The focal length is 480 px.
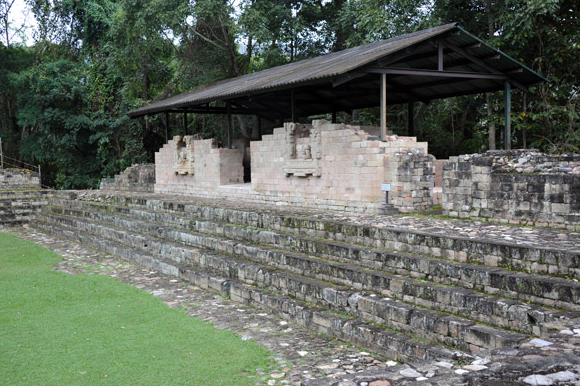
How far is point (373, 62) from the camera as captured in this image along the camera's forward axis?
381 inches

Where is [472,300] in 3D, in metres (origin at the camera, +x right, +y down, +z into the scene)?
(1.88, 1.11, 4.97)

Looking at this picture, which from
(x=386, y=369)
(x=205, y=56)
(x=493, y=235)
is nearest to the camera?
(x=386, y=369)

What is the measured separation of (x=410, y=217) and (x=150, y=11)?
14.8 m

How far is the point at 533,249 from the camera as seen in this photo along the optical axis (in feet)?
17.1

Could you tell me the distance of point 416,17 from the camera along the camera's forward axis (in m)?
15.8

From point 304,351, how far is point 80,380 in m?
2.31

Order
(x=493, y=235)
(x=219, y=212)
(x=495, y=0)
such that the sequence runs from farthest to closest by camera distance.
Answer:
1. (x=495, y=0)
2. (x=219, y=212)
3. (x=493, y=235)

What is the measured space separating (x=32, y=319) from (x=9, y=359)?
1523 millimetres

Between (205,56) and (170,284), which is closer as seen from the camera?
(170,284)

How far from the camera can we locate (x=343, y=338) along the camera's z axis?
5.65 metres

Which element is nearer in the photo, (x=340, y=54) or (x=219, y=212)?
(x=219, y=212)

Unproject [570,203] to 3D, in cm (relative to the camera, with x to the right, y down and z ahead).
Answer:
(393, 15, 678)

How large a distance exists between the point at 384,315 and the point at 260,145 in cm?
796

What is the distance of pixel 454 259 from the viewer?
596 cm

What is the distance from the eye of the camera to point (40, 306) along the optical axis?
723 centimetres

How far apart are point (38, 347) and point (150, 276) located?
3.91 metres

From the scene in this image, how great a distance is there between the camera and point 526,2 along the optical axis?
13318mm

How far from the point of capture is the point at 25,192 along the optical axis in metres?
18.9

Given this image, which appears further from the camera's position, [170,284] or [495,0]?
[495,0]

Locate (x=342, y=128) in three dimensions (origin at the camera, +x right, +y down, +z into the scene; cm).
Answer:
(111, -136, 1019)

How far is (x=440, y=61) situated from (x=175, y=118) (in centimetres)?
1930

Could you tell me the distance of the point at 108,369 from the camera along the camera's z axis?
488 centimetres
